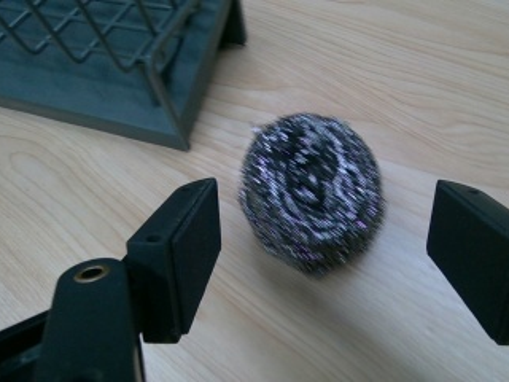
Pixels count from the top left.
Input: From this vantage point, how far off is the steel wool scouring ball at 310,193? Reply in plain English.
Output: Looking through the camera, the steel wool scouring ball at 310,193 is about 5.3 in away.
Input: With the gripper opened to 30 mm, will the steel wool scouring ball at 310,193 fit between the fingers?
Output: no
